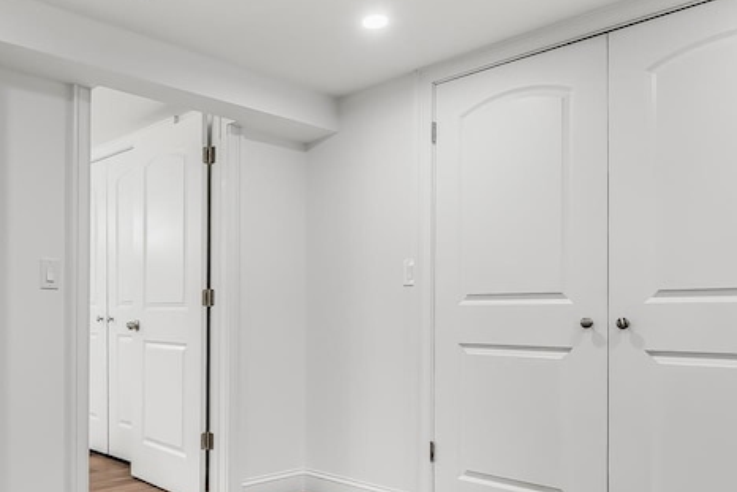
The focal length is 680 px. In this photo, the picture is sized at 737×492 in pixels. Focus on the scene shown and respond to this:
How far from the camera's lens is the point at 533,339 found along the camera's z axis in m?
3.08

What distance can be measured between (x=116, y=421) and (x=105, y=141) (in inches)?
77.4

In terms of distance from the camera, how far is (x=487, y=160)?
3.30 metres

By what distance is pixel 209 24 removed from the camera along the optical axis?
9.27 feet

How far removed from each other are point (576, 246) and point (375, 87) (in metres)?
1.36

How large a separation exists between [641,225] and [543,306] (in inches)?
18.9

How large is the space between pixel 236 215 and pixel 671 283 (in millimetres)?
1946

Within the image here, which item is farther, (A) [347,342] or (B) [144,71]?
(A) [347,342]

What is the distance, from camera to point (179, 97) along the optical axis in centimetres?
306

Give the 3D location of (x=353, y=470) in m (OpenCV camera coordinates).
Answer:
(-0.09, 1.21, 3.62)

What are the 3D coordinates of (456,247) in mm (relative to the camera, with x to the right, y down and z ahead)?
(372, 23, 3352)

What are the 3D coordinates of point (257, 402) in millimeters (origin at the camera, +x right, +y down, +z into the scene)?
(-607, 847, 3553)

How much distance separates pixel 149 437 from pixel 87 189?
177 centimetres

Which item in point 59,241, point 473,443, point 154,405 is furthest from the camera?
point 154,405

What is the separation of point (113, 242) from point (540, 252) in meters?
2.66

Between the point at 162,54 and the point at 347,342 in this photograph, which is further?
the point at 347,342

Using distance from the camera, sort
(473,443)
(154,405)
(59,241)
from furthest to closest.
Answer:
(154,405) → (473,443) → (59,241)

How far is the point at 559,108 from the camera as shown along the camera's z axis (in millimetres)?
3125

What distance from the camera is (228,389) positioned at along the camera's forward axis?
11.1 feet

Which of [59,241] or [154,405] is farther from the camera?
[154,405]

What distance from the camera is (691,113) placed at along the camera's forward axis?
2807 mm

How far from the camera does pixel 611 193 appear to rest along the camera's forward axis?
9.69ft

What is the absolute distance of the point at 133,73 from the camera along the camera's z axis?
2.76 metres
